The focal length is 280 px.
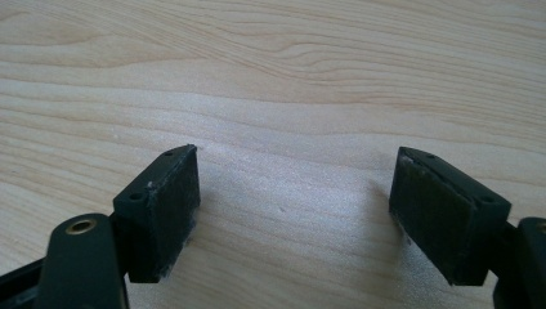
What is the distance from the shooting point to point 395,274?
92mm

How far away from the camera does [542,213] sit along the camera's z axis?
4.03 inches

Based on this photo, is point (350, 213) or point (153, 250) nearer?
point (153, 250)

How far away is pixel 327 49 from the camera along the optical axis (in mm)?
142

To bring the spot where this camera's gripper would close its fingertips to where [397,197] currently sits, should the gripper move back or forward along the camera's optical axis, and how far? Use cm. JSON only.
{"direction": "back", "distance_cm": 1.8}

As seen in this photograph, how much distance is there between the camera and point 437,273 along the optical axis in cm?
9.2

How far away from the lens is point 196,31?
14.8 cm

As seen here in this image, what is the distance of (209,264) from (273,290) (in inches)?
0.90

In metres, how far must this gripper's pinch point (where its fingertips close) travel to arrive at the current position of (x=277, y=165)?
0.007

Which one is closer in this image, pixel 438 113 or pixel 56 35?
pixel 438 113

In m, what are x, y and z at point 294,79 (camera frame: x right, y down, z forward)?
(0.010, -0.035, 0.132)

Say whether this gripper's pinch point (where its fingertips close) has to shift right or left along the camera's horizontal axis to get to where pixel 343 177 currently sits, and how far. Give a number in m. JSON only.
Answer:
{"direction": "right", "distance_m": 0.019}

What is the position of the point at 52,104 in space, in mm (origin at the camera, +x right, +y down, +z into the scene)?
(-99, -22, 125)

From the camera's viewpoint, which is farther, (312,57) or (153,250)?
(312,57)

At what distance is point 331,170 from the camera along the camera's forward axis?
0.360 feet

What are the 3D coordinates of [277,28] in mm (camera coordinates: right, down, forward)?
(3, -67, 149)

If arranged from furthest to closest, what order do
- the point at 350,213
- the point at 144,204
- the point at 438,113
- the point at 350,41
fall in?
the point at 350,41 → the point at 438,113 → the point at 350,213 → the point at 144,204

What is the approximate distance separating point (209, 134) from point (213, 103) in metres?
0.02

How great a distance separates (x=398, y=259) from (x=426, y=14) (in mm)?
136

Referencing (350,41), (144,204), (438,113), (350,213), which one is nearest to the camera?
(144,204)

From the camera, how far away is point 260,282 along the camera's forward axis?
0.299 feet

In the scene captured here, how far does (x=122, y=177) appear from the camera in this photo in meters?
0.11

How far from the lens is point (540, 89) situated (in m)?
0.13

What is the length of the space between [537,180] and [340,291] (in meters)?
0.09

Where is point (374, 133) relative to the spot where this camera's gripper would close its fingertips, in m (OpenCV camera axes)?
(0.034, -0.015, 0.006)

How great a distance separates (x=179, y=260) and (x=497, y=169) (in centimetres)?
12.6
